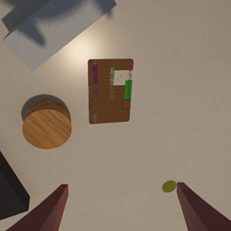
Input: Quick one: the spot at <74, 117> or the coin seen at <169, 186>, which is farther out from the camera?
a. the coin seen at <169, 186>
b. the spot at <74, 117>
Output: a
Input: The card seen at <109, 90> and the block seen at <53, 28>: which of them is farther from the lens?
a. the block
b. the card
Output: b
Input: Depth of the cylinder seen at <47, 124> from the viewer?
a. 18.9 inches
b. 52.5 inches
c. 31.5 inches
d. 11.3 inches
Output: d
